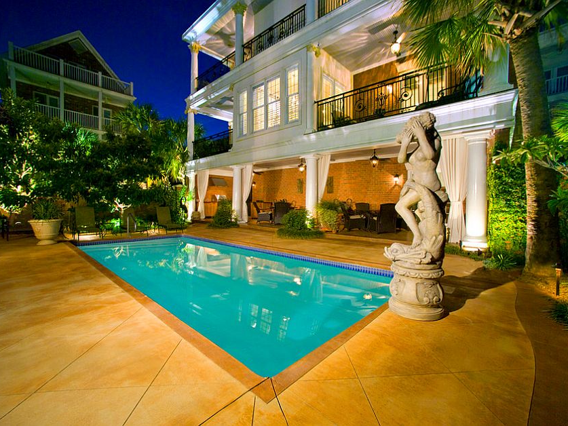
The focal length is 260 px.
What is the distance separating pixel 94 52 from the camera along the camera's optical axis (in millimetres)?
17362

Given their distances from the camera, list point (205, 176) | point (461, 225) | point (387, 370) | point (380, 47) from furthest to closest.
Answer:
point (205, 176)
point (380, 47)
point (461, 225)
point (387, 370)

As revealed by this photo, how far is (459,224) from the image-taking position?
6.18 metres

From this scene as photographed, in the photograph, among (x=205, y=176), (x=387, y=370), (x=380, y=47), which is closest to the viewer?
(x=387, y=370)

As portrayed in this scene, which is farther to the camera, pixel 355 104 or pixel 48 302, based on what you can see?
pixel 355 104

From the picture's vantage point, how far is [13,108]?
7433mm

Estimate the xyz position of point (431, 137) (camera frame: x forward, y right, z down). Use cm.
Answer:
(270, 154, -79)

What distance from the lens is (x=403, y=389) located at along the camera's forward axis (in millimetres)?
1639

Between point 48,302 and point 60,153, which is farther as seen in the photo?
point 60,153

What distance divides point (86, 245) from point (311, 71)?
873cm

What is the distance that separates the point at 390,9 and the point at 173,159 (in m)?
9.66

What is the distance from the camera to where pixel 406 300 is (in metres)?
2.72

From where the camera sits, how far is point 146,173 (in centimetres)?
986

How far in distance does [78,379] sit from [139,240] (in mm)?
7352

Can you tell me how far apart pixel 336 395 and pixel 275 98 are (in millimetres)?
10345

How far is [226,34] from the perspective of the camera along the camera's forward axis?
41.9 ft

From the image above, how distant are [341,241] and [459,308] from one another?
4.55m

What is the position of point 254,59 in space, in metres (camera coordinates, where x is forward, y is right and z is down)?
(10.42, -1.17, -6.18)

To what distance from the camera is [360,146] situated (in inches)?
298

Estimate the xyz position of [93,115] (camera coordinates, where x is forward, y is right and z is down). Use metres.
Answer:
(16.00, -11.65, -5.98)

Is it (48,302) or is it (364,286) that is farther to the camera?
(364,286)

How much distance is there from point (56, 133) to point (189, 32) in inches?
321

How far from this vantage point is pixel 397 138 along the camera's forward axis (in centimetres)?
291
